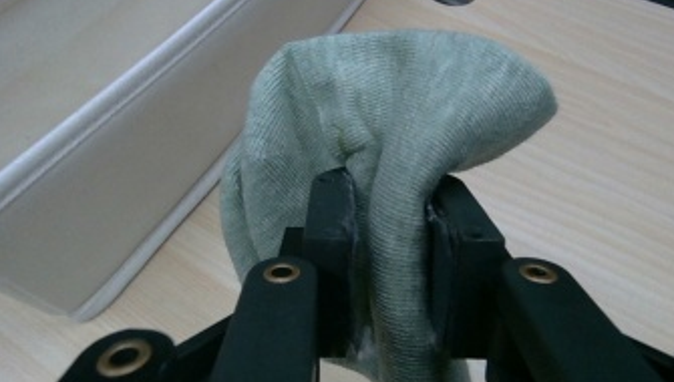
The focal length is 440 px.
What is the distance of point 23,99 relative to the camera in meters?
0.26

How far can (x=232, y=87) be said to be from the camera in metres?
0.26

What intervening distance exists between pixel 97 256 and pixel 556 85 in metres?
0.33

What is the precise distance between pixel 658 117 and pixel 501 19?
147 millimetres

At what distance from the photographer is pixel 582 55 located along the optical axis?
35.4 centimetres

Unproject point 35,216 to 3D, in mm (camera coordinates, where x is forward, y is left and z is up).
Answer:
(178, 121, -10)

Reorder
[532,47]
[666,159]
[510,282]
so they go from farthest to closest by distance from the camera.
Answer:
[532,47], [666,159], [510,282]

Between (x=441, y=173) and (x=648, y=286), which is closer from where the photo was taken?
(x=441, y=173)

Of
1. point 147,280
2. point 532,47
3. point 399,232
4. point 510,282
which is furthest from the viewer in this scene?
point 532,47

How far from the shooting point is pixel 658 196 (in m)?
0.28

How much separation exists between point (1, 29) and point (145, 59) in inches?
3.96

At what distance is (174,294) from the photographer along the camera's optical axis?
246mm

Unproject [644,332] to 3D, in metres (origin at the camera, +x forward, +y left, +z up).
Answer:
(0.240, -0.171, -0.079)

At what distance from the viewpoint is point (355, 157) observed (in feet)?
0.36

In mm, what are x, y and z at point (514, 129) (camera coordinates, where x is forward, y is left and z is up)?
(91, -38, 13)

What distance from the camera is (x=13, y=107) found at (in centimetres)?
25.3

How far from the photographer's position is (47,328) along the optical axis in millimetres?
236

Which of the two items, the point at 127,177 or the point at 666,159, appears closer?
the point at 127,177

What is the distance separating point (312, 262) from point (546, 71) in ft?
1.10

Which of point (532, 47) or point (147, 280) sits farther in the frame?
point (532, 47)

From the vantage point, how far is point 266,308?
6.4 cm

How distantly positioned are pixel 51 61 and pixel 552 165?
0.33 metres

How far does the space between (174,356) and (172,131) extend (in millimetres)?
183
